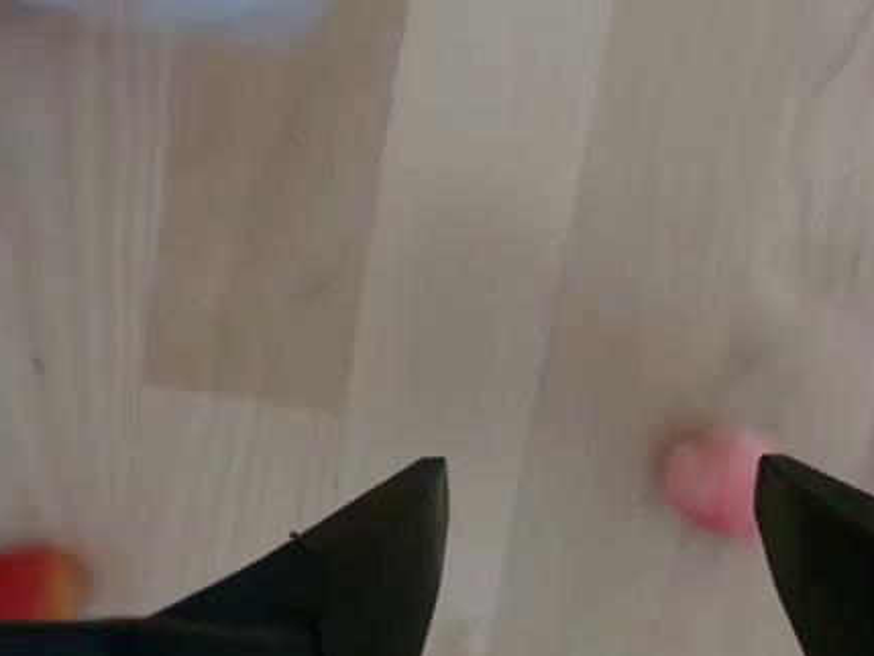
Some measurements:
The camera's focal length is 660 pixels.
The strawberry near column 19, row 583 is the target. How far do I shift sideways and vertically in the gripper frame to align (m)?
0.133 to the left / 0.046 down
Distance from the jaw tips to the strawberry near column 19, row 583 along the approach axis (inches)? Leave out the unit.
1.2
